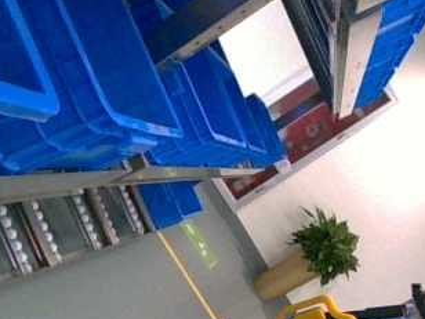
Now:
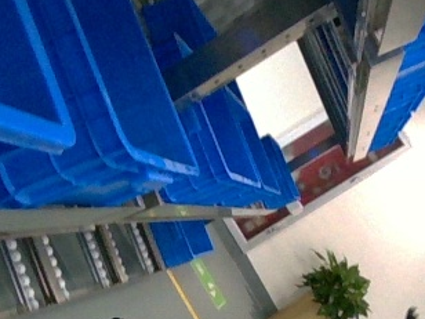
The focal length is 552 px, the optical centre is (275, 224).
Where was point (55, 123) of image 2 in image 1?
[39, 92]
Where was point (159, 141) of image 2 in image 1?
[142, 105]
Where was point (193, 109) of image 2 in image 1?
[176, 71]
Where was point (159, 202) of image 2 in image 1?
[145, 164]
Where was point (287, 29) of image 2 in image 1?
out of view
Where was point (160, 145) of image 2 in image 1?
[143, 109]
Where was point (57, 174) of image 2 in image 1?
[43, 141]
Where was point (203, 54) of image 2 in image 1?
[183, 15]
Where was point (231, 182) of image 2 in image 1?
[216, 143]
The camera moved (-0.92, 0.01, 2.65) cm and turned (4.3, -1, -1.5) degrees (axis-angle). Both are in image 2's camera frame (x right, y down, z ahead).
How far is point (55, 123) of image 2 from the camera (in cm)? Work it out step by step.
In image 1: (39, 92)
Lens distortion: small
Without the rotation = (39, 92) rotated by (-4.3, 1, 1.5) degrees = (57, 130)
Shift in y = 130 - 123 = 7 px, too small to triangulate
Depth by eye ≈ 35.4 cm
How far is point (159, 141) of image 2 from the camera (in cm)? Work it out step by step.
In image 1: (142, 105)
Lens distortion: small
Without the rotation = (142, 105) rotated by (-4.3, 1, 1.5) degrees = (156, 145)
Shift in y = 145 - 141 = 4 px, too small to triangulate
Depth by eye ≈ 82.6 cm
